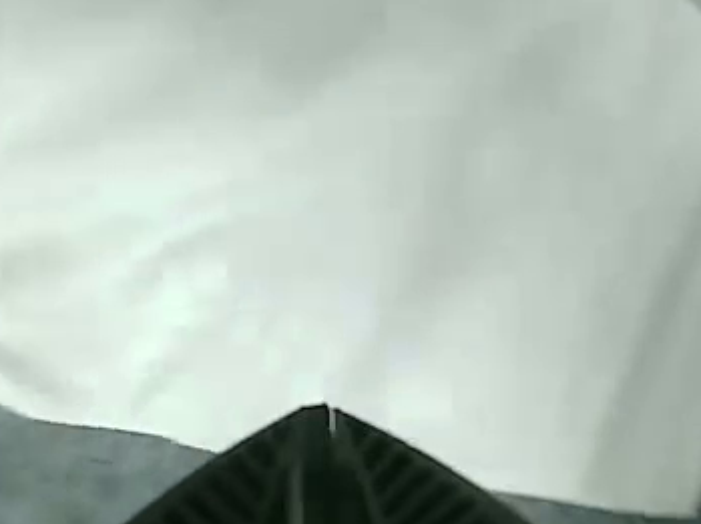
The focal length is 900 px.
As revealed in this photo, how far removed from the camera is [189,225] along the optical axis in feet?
0.65

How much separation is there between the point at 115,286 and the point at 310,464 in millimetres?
97

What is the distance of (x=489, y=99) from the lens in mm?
186

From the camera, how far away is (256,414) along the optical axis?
8.44 inches

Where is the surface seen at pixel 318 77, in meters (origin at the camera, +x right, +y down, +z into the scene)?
(-0.006, -0.037, 0.185)

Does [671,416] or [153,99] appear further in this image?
[671,416]

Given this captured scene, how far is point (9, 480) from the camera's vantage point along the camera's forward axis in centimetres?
22.1

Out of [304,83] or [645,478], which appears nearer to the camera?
[304,83]

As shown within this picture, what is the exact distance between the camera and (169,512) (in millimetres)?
106

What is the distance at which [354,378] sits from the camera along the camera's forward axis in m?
0.21

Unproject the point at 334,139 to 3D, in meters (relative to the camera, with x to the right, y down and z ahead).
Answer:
(-0.003, -0.026, 0.189)

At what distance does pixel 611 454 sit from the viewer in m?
0.22

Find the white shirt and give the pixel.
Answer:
(308,137)

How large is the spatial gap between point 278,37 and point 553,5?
2.16 inches

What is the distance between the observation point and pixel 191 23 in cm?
18.1

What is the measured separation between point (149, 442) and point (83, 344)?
29mm

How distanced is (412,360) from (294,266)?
0.04m
